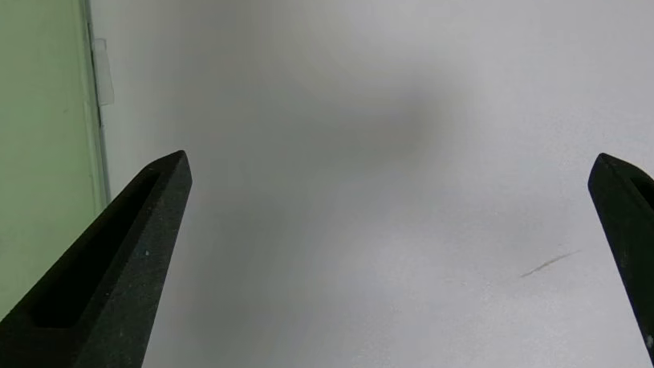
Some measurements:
Q1. Checking: how far is the surface at (x=221, y=173) from my camera right now, in millimetres?
A1. Approx. 244mm.

Q2. Checking: how far is the surface at (x=204, y=345) from my camera right now, in millimetres?
A2. Approx. 250mm.

Q3. Checking: how far is the surface at (x=320, y=263) from my camera right now, in millimetres?
A3. Approx. 242mm.

Q4. Checking: how far is the surface at (x=304, y=87) from my camera right now, in millimetres?
A4. Approx. 238mm.

Q5. Checking: how far is the surface at (x=13, y=23) from my camera right now, in millimetres?
A5. Approx. 249mm.

Q6. Checking: how far is the surface at (x=356, y=150) from my camera right now, in millimetres?
A6. Approx. 237mm.

Q7. How far from the camera would you say the surface at (x=417, y=148) is, in millimetres?
A7. Approx. 234mm.

